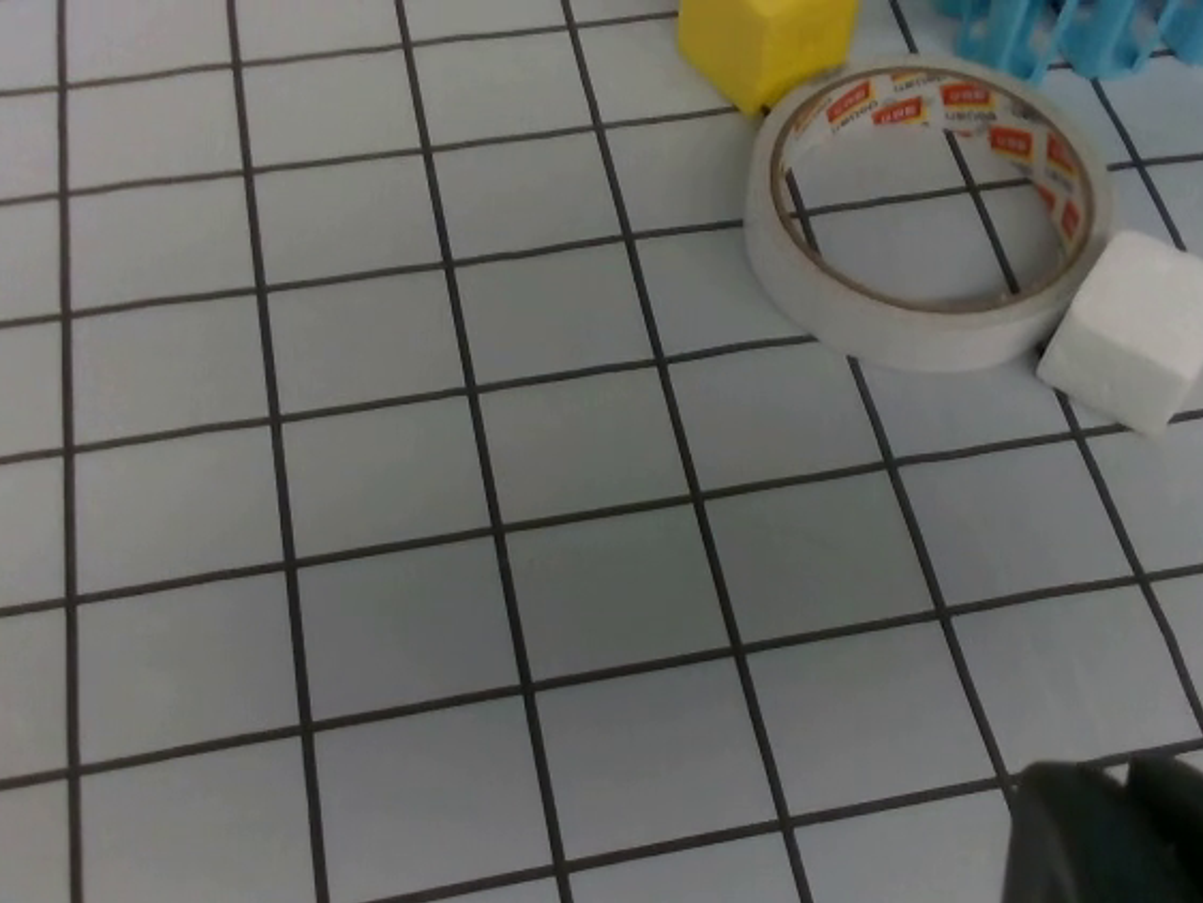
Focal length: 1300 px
1. Would you mind estimating how wide the tape roll is?
The physical width of the tape roll comes out to 93 mm.
2. Depth to the tape roll, please.
The z-distance from the camera to the tape roll is 373 mm.
